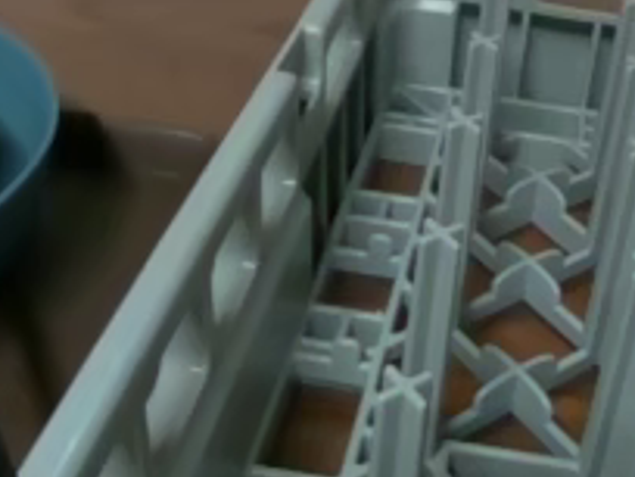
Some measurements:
Let me know the depth of the surface at (350, 303).
A. 35.5 centimeters
B. 72.1 centimeters
Answer: A
Where along the depth axis is the surface at (107, 54), counting from the camera?
A. 50.6 centimeters
B. 28.6 centimeters
C. 89.4 centimeters
Answer: A
Please report the distance between the lens and the surface at (403, 300).
A. 8.4 centimeters
B. 69.6 centimeters
C. 34.4 centimeters
D. 17.0 centimeters
Answer: C
distance camera the surface at (471, 438)
A. 30.2 centimeters
B. 173.6 centimeters
C. 96.9 centimeters
D. 54.1 centimeters
Answer: A
Tell me if the surface at (160, 313) is farther away than the surface at (98, 104).
A. No
B. Yes
Answer: A
